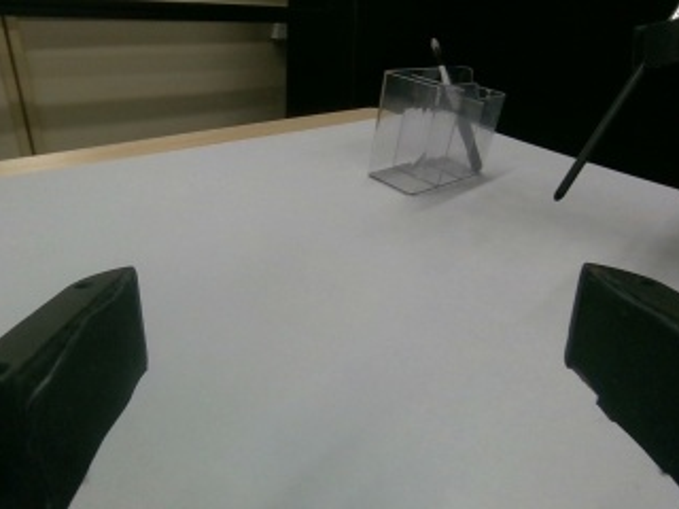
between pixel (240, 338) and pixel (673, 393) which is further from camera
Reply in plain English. From the camera's viewpoint, the farther of pixel (240, 338) and pixel (673, 393) is pixel (240, 338).
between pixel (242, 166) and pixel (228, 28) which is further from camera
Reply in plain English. From the camera's viewpoint, the farther of pixel (242, 166) and pixel (228, 28) is pixel (228, 28).
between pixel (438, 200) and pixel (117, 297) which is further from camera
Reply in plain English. From the camera's viewpoint, the farther of pixel (438, 200) and pixel (117, 297) is pixel (438, 200).
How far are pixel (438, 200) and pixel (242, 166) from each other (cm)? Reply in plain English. The segment joining pixel (438, 200) and pixel (242, 166) has a length of 18.9 cm.
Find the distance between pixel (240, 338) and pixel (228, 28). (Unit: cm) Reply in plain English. A straight line from pixel (240, 338) to pixel (228, 28) would be 166.2 cm long.
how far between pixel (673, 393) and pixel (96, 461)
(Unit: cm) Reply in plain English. The Euclidean distance from pixel (673, 393) to pixel (96, 461) measures 18.6 cm.
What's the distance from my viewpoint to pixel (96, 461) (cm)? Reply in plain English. Measured from the camera, pixel (96, 461) is 17.3 cm away.
